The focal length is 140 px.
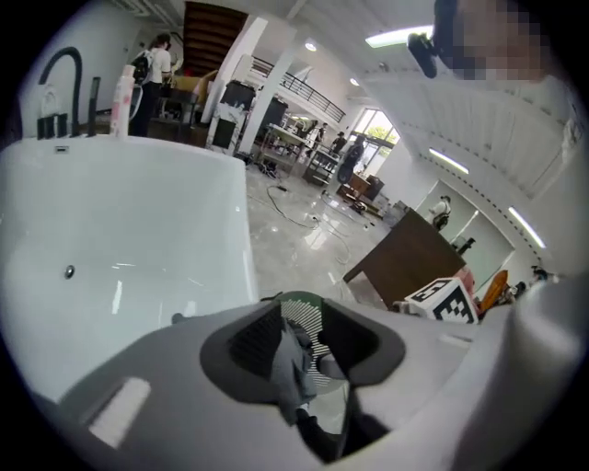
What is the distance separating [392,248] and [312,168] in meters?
2.747

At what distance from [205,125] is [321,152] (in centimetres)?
231.9

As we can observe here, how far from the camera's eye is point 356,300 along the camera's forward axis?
3.192ft

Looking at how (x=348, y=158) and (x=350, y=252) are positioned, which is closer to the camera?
(x=350, y=252)

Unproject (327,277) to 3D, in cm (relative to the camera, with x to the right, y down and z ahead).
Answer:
(22.7, 33.7, 102.9)

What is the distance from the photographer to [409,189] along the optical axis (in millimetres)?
4040

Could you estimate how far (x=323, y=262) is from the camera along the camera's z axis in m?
1.142

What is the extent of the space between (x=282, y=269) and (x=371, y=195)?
5.201m

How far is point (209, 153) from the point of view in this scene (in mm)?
350

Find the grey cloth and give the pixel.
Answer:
(293, 373)

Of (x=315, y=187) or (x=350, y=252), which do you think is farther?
(x=315, y=187)

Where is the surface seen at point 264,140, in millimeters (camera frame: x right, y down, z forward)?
(-643, -1819, 2365)

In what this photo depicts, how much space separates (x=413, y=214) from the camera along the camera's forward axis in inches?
27.74

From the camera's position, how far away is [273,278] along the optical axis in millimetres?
809

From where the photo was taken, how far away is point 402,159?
4248 millimetres

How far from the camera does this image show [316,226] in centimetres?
156.3

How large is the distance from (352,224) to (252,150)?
2363 mm

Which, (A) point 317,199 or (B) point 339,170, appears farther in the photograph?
(B) point 339,170
